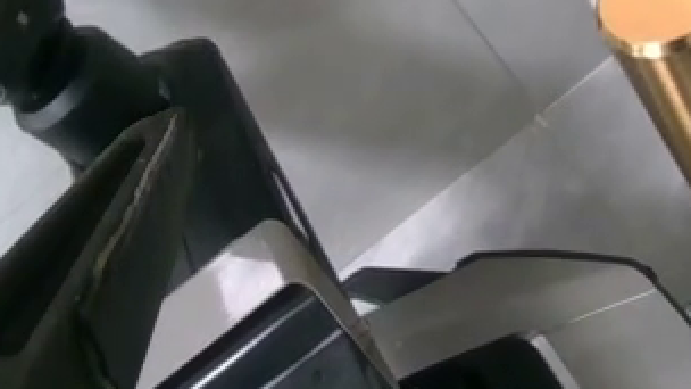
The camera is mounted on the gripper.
Question: Tell me the distance between the camera and pixel 451,246. Measure in centimetres.
Answer: 91.0

Question: From the camera, how far is pixel 564,126, in centimetres?
Answer: 86.6

Question: What distance is pixel 385,174 from the camera at, in centimetres?
Answer: 88.9

Question: depth of pixel 417,228
Measure in centimetres.
Answer: 95.0

Question: Pixel 301,58 is how far from the camera, in centimetres?
Answer: 72.7

